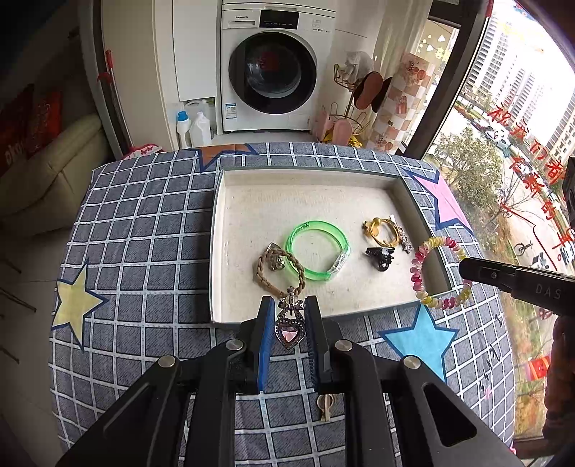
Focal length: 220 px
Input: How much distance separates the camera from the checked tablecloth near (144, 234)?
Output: 25.8 cm
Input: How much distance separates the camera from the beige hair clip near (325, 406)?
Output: 17.8 cm
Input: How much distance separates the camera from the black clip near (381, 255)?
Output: 26.2 cm
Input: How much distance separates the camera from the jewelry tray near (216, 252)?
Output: 24.0 cm
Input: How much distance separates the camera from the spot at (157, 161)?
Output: 32.9 cm
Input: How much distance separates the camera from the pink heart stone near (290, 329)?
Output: 12.0 cm
